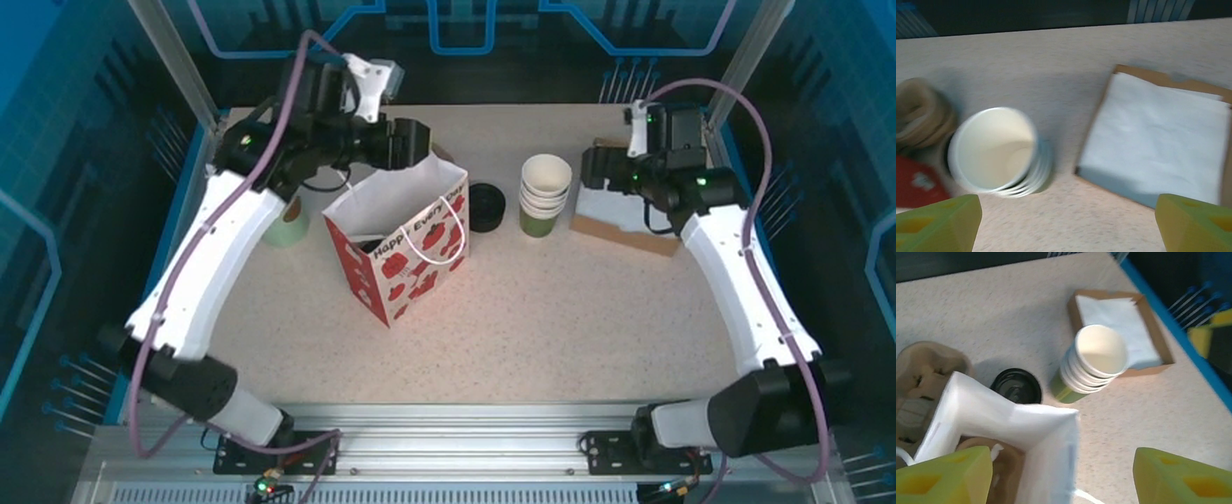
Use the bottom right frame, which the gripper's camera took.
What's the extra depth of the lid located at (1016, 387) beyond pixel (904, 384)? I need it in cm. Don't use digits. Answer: nine centimetres
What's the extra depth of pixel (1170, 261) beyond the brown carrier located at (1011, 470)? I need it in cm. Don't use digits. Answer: thirty-two centimetres
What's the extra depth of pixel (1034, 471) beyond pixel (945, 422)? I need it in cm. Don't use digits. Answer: eleven centimetres
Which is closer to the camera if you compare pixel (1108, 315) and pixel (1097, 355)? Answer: pixel (1097, 355)
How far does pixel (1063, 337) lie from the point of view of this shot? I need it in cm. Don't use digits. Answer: fifty-eight centimetres
